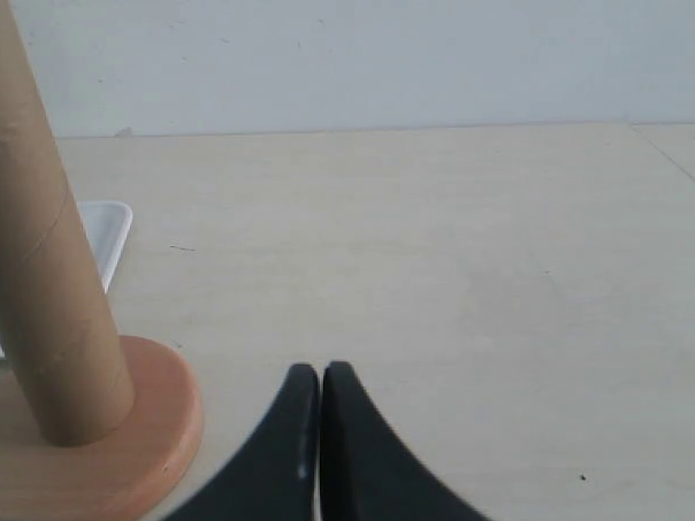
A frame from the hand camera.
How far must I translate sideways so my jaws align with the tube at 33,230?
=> 4.5 in left
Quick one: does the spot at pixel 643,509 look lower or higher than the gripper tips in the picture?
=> lower
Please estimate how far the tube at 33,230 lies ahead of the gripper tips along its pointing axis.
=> 4.6 in
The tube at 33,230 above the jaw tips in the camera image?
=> yes
